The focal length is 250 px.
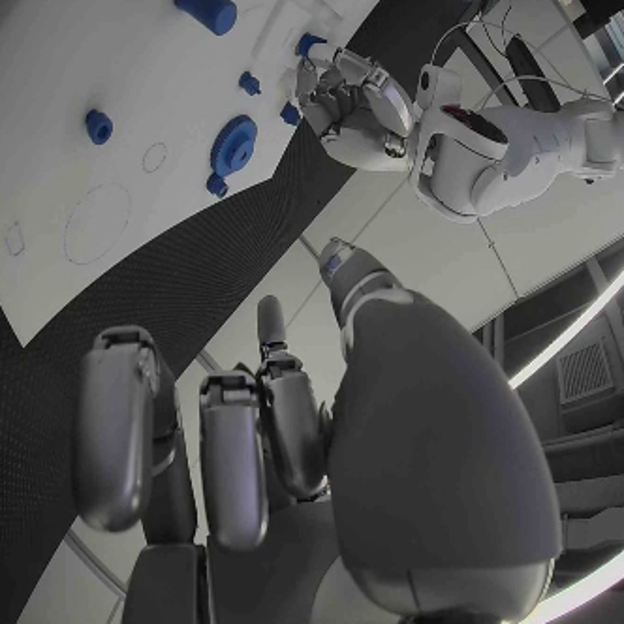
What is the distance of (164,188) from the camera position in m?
0.226

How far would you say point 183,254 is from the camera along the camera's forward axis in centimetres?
36.3

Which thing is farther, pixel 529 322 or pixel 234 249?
pixel 529 322

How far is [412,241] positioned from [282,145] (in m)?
1.275

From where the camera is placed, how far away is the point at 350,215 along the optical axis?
63.33 inches

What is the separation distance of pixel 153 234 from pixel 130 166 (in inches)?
3.80

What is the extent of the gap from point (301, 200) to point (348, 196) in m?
0.898

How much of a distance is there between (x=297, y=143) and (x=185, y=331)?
0.443 m

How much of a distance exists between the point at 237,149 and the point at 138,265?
15.7 centimetres

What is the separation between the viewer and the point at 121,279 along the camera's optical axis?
0.809 feet

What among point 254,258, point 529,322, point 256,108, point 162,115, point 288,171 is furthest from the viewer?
point 529,322

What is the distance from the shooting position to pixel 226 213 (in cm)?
40.8

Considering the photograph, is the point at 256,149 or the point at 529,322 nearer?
the point at 256,149

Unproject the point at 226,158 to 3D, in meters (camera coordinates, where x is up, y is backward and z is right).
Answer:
(0.138, -0.262, -0.096)

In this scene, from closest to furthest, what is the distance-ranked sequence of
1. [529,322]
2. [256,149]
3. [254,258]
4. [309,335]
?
[256,149]
[254,258]
[309,335]
[529,322]

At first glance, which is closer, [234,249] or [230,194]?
[230,194]

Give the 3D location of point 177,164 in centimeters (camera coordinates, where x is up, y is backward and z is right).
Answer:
(11.8, -21.9, -13.2)

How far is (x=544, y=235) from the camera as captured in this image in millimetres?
1085

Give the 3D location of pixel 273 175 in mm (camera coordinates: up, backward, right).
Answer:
(210, -467, -76)

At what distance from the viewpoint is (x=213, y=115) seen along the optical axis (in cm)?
21.5

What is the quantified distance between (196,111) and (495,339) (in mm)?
3226

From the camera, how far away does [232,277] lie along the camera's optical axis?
0.698m

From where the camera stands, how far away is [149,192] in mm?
209
